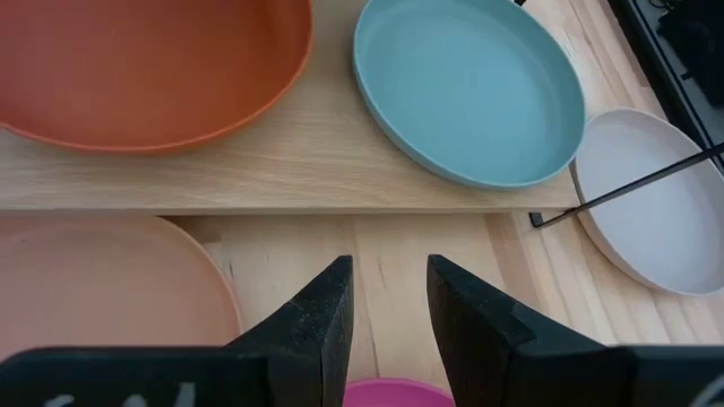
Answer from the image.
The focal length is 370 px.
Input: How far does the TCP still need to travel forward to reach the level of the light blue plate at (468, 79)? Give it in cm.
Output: 21.1 centimetres more.
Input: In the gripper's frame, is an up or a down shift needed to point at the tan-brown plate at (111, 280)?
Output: For pointing at the tan-brown plate at (111, 280), the required vertical shift in the gripper frame is down.
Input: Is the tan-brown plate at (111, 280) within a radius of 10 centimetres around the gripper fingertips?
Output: nope
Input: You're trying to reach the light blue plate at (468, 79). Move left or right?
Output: Right, judging by the image.
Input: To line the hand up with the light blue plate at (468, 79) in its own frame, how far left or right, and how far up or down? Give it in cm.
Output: The gripper should go 7.4 centimetres right and 4.7 centimetres up.
